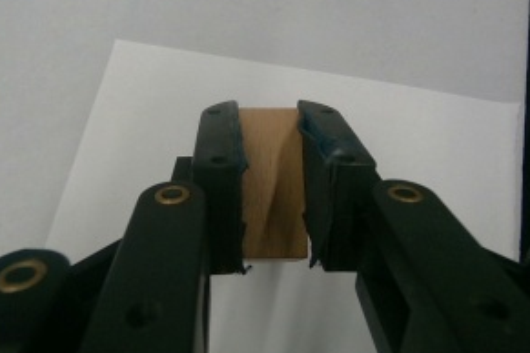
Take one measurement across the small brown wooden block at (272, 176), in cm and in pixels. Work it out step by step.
Actual span ≈ 4.1 cm
Edges: (271, 109), (275, 258)
Span in the image = √((275 - 271)² + (258 - 109)²) = 149 px
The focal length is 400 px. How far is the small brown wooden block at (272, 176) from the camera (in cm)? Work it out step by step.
Distance from the camera = focal length · actual span / span in the image = 400 · 4.1 / 149 = 11.0 cm
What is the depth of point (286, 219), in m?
0.10
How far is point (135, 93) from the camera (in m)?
0.15
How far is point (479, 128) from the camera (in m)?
0.14
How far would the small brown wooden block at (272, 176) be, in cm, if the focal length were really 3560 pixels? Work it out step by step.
Distance from the camera = focal length · actual span / span in the image = 3560 · 4.1 / 149 = 98.0 cm
